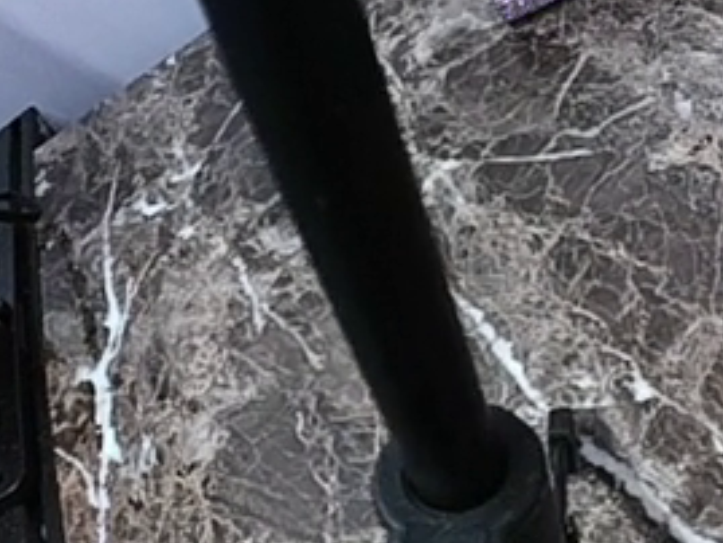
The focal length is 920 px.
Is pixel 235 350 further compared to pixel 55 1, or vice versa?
pixel 55 1

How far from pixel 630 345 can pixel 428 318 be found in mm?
227

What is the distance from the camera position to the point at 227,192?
0.43m

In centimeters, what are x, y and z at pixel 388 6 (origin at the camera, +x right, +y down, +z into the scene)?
(1.3, -13.8, 46.7)

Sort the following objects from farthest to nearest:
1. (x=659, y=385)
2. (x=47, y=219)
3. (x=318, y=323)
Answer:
(x=47, y=219) → (x=318, y=323) → (x=659, y=385)

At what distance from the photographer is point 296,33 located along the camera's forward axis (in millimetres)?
57

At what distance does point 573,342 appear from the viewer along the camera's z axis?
296 mm

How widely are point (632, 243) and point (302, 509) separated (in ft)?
0.48

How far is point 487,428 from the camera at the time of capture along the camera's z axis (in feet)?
0.29

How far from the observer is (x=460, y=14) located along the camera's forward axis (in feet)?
1.42

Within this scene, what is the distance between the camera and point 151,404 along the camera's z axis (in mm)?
371

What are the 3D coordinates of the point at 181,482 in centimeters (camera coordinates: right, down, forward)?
(-6.8, 7.9, 33.8)

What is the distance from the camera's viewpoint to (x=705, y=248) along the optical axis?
293 mm

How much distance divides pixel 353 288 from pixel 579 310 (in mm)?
243

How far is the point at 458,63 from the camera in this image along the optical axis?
0.41 metres

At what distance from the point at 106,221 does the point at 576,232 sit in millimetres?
254

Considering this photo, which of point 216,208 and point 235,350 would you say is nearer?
point 235,350

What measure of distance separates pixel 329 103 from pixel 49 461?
358mm

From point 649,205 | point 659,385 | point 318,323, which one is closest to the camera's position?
point 659,385

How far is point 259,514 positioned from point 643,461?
0.13m

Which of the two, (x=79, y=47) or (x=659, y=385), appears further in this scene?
(x=79, y=47)

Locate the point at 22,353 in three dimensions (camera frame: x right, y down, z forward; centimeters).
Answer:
(-16.3, 4.0, 42.2)

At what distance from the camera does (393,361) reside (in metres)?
0.08
